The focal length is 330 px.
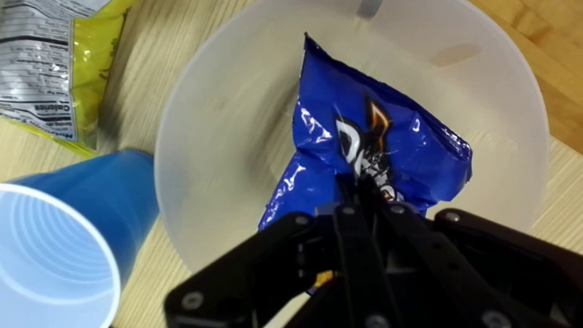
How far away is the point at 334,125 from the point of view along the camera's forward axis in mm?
154

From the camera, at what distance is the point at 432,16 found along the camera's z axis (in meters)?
0.183

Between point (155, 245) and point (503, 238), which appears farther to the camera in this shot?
point (155, 245)

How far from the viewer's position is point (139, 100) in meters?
0.250

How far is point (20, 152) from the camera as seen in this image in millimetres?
263

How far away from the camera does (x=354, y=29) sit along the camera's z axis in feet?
0.717

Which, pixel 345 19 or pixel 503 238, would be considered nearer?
pixel 503 238

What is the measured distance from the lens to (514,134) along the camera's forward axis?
0.671 feet

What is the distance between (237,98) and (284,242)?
0.466 feet

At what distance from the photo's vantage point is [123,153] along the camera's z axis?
24.2 centimetres

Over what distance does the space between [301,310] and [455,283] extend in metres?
0.039

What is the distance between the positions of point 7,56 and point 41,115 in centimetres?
3.7

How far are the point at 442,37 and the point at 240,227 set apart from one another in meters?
0.188

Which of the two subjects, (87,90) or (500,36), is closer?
(500,36)

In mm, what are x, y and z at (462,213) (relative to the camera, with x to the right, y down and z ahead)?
(61, 18, 121)

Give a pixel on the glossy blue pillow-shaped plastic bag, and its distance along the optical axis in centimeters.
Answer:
(361, 137), 15.3 centimeters

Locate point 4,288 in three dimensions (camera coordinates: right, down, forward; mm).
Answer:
(-159, 68, 183)

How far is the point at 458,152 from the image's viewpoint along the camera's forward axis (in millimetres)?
151
